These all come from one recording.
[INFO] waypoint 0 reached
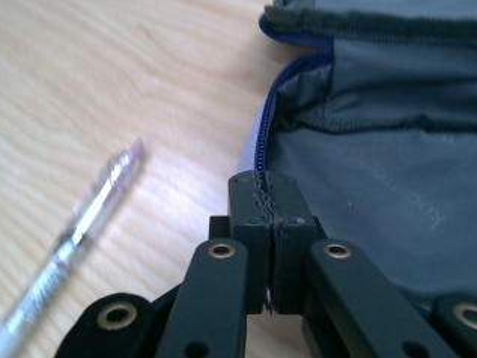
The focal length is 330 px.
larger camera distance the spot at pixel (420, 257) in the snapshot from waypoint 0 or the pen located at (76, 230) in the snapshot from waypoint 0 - The pen located at (76, 230) in the snapshot from waypoint 0.
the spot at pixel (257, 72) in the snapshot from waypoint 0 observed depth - 197 millimeters.
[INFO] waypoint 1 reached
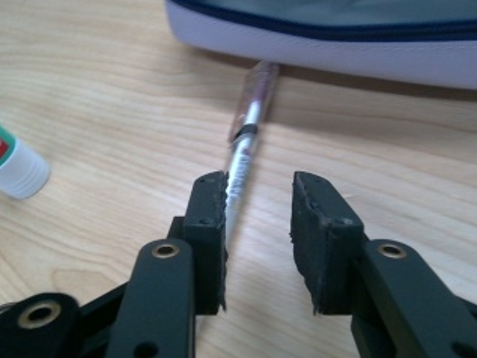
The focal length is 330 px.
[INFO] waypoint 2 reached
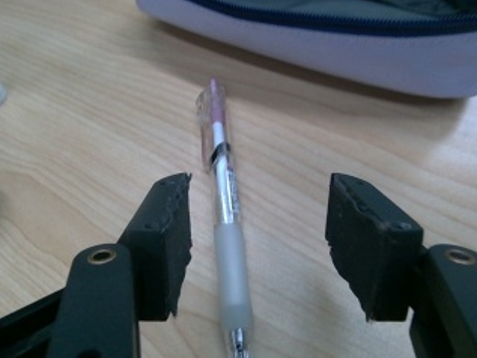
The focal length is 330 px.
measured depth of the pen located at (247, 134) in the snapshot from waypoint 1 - 155 millimeters.
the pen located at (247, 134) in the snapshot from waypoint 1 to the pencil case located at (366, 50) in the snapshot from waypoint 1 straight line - 61 millimeters.
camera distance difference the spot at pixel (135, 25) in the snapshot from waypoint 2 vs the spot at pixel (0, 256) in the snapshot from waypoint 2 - 104 millimeters.
